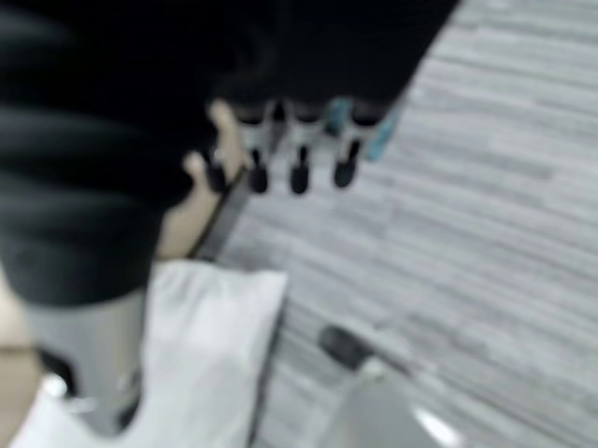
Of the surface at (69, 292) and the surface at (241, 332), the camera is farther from the surface at (241, 332).
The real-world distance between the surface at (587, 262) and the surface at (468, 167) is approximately 26 centimeters.
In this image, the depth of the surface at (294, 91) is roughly 9 centimeters.
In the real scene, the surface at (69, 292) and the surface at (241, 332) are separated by 47 centimeters, point to point.
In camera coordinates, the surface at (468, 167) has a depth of 61 centimeters.
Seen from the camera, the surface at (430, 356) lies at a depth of 53 centimeters.
